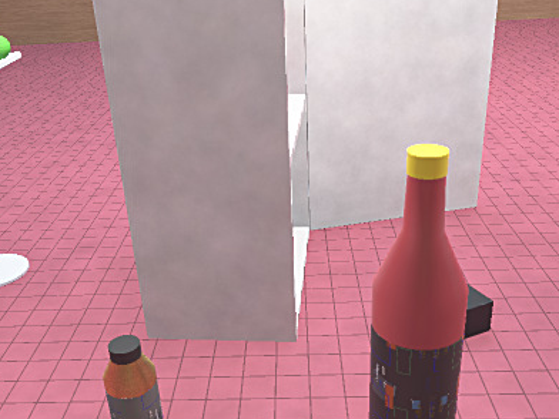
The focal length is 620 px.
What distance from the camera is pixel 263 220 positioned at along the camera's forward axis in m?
0.688

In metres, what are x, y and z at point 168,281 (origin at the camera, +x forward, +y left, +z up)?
(0.732, 0.132, -0.086)

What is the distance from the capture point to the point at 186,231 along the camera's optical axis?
70.3 cm

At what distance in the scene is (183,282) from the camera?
2.399 ft

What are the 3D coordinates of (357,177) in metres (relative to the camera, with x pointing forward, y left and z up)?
(1.010, -0.126, 0.051)

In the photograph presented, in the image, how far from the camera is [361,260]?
93.3cm

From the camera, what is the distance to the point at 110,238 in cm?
103.8

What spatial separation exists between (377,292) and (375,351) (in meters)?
0.056

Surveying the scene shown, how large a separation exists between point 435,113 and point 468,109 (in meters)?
0.056

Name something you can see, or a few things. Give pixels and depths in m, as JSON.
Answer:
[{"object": "bottle", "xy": [417, 334], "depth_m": 0.480}]

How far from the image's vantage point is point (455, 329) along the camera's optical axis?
19.17 inches

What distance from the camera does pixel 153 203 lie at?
0.692 m

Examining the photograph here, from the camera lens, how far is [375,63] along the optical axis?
3.094 feet

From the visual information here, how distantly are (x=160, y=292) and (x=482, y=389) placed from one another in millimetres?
380
